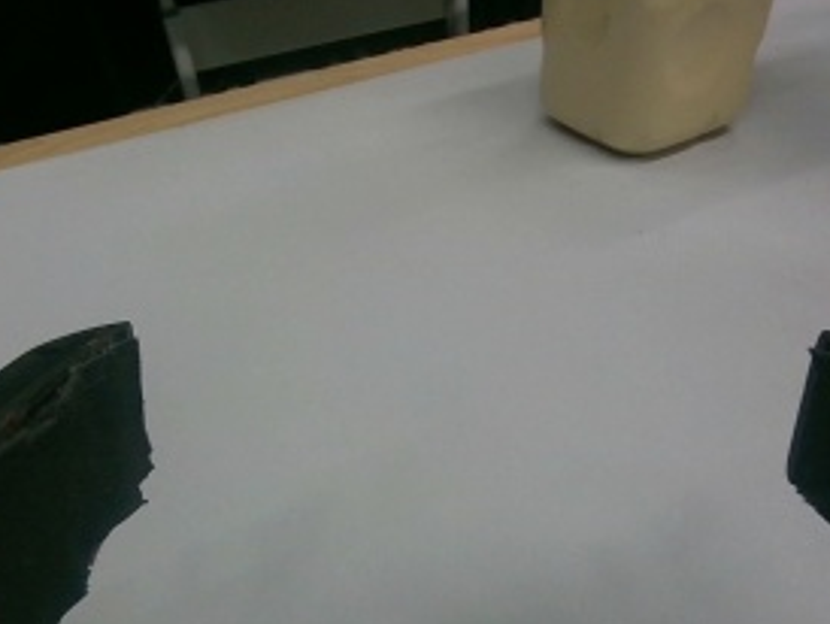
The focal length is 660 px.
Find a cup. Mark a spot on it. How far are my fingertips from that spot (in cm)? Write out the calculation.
Where the fingertips would meet: pixel (461, 371), depth ≈ 11.4 cm
Cup: pixel (655, 56), depth ≈ 28.2 cm
Forward = object depth - fingertip depth = 28.2 - 11.4 = 16.8 cm
Right of the fingertips ≈ 9.8 cm
Down from the fingertips ≈ -12.5 cm
Straight-line distance = √(forward² + right² + down²) = √(16.8² + 9.8² + (-12.5)²) = 23.1 cm
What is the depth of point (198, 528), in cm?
17.7
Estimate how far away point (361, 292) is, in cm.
25.2
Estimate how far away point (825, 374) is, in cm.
8.2
